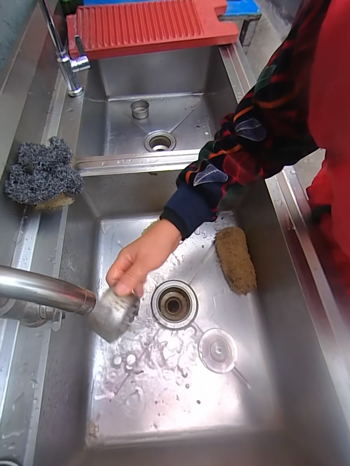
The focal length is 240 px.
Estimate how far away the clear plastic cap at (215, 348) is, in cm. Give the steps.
Endpoints: (217, 328), (217, 373)
Physical size ≈ 10.2 cm
Size in pixels = 373 − 328 = 45 px
Depth = focal length × physical size / size in pixels = 240 × 10.2 / 45 = 54.4 cm
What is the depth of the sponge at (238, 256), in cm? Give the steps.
Endpoints: (226, 227), (245, 294)
Physical size ≈ 18.0 cm
Size in pixels = √((245 − 226)² + (294 − 227)²) = 70 px
Depth = focal length × physical size / size in pixels = 240 × 18.0 / 70 = 61.7 cm
